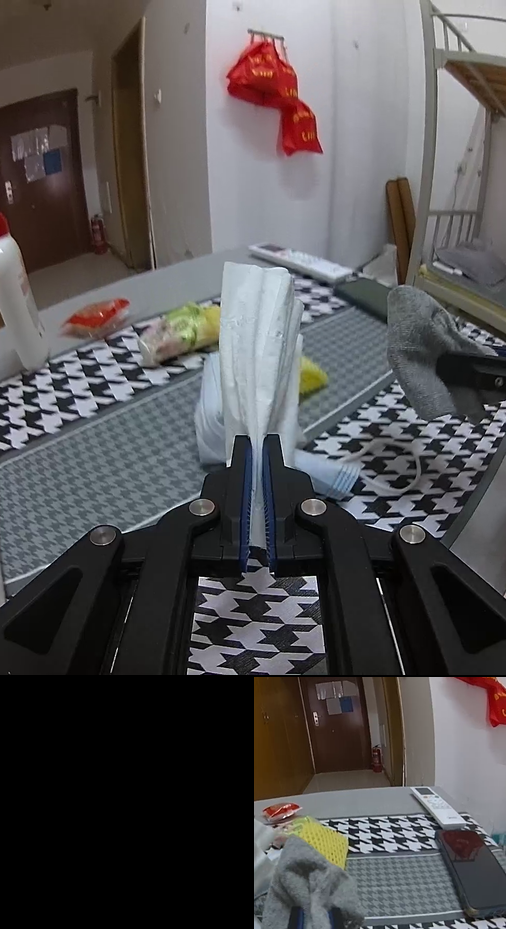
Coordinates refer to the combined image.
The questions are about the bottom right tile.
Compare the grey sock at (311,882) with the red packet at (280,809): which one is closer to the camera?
the grey sock
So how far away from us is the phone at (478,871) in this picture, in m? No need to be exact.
0.25 metres
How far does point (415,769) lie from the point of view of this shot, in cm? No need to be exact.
182 centimetres
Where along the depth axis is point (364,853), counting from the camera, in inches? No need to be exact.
12 inches
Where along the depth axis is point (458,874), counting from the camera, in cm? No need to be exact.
25 centimetres
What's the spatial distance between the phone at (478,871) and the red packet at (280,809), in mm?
358 millimetres
